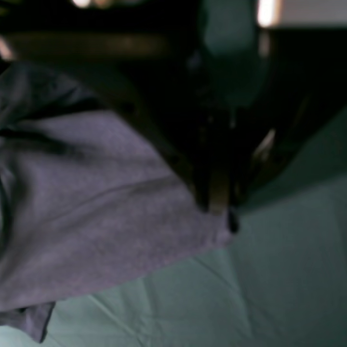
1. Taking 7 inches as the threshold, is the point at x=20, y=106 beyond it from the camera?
yes
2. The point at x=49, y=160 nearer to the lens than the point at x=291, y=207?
no
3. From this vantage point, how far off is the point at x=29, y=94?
around 15.5 inches
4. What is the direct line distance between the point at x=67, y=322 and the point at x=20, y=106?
around 13.2 inches
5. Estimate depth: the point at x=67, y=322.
around 18.0 inches
